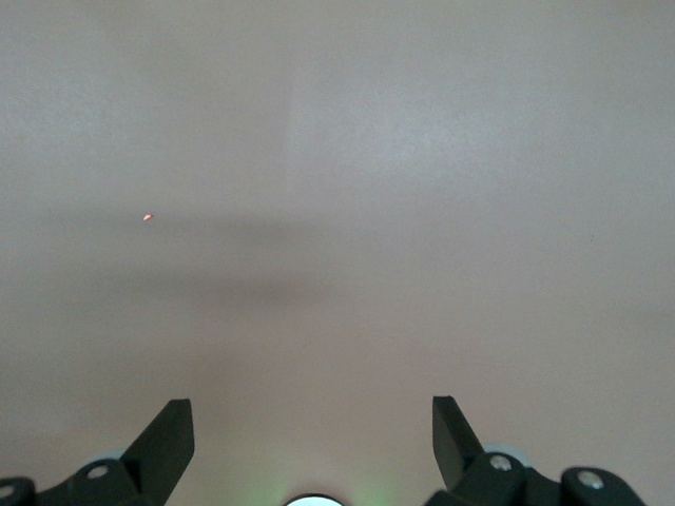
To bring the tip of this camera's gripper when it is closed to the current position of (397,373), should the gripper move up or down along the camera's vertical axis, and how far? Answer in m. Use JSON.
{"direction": "down", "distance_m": 0.136}

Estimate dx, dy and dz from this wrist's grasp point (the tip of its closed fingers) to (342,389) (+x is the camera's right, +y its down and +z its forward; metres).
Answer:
(0.014, 0.164, 0.512)

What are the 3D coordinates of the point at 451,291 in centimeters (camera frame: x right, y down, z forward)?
(17.5, 5.8, 63.8)

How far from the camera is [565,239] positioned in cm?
61.9

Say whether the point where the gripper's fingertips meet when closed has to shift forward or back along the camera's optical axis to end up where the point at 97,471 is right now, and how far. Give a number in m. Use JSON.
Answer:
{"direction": "back", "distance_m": 0.062}

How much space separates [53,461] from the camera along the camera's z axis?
711 mm

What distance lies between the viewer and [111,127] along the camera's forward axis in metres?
0.591

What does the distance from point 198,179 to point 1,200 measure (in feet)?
1.005

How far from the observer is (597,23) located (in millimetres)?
555

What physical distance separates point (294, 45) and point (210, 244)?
31.3 centimetres

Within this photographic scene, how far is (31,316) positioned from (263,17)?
1.936 ft

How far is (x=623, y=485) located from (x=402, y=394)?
0.610 m

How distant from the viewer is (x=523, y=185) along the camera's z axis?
60.2 cm

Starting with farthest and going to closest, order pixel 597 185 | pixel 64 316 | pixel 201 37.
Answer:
1. pixel 64 316
2. pixel 597 185
3. pixel 201 37

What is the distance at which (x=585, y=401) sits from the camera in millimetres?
675

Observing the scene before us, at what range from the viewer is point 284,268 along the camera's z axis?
0.633 metres

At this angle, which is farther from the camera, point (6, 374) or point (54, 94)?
point (6, 374)

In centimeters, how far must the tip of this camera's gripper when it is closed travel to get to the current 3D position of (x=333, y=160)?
47.7

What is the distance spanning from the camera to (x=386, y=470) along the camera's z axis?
0.708 m

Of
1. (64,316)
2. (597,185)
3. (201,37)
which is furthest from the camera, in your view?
(64,316)

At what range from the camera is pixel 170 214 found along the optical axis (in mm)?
618

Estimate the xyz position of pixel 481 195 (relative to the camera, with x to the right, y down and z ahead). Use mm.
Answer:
(210, -88, 606)

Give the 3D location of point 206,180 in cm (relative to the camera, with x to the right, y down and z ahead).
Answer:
(-19.9, -11.0, 60.6)

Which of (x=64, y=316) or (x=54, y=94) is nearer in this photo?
(x=54, y=94)

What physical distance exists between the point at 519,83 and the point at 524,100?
25 mm

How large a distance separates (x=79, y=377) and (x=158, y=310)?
189 mm

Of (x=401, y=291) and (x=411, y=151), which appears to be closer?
(x=411, y=151)
